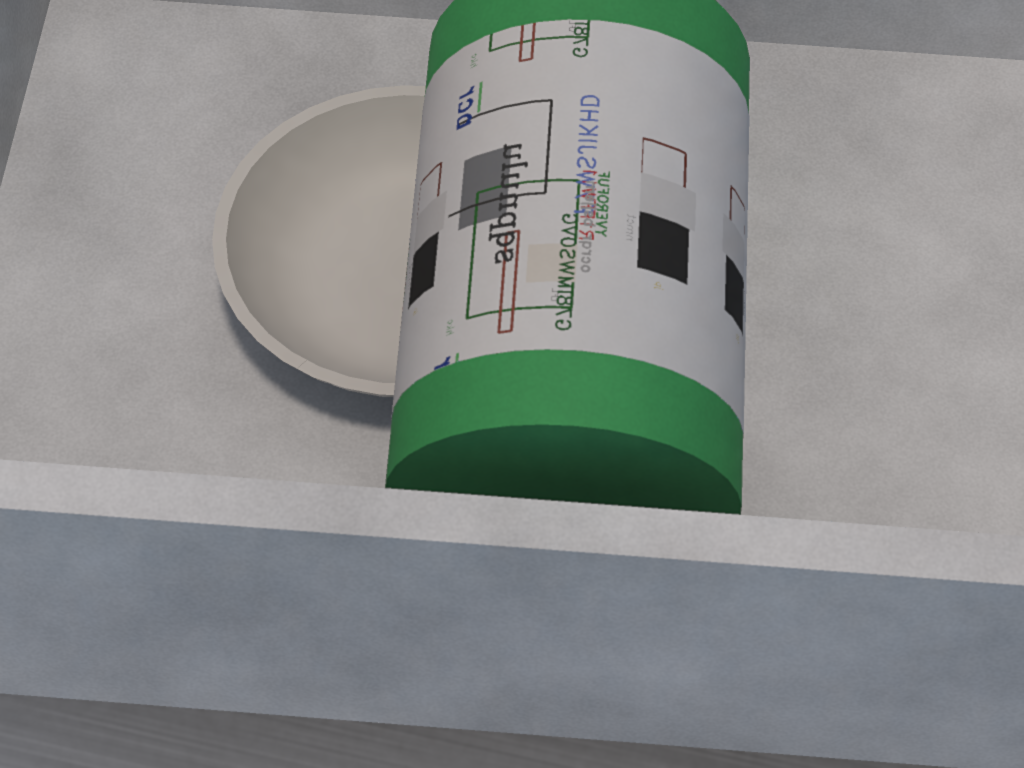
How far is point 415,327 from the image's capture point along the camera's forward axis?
413 mm

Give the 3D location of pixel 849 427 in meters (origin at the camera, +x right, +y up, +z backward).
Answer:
(0.074, -0.010, -0.481)

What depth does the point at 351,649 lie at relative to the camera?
1.366 feet

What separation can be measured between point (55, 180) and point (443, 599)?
0.573 feet

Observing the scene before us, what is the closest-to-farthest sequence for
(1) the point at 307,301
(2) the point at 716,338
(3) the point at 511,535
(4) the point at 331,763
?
(3) the point at 511,535 → (2) the point at 716,338 → (4) the point at 331,763 → (1) the point at 307,301

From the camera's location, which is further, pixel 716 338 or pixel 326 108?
pixel 326 108

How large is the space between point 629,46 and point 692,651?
0.12m

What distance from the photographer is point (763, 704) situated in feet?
1.39

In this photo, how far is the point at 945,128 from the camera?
0.53 metres

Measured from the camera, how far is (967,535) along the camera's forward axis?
0.38 metres

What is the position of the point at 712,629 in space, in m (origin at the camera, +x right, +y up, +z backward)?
(0.036, -0.045, -0.399)

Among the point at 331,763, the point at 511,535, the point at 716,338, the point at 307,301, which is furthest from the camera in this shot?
the point at 307,301

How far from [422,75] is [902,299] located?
0.13 meters

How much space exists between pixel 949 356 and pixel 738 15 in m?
0.10

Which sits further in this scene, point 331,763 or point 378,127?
point 378,127

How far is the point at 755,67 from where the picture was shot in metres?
0.54

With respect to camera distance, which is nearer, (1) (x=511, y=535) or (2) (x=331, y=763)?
(1) (x=511, y=535)

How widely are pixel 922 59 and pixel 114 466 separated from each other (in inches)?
8.76

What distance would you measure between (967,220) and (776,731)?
145 mm

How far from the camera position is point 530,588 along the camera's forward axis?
39.1 centimetres

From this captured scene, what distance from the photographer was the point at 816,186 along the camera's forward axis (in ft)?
1.70

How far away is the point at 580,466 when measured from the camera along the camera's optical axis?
1.305 ft

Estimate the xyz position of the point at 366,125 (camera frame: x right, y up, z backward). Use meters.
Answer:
(-0.034, 0.060, -0.508)
